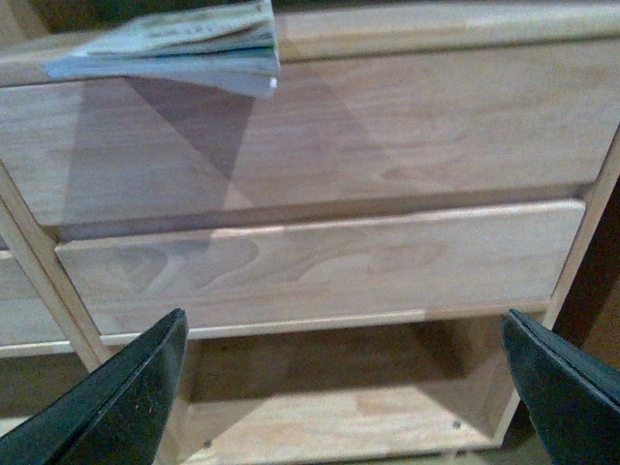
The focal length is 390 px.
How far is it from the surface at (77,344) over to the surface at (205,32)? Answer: 416 mm
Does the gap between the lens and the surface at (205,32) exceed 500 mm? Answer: no
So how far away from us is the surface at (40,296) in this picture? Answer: 433 mm
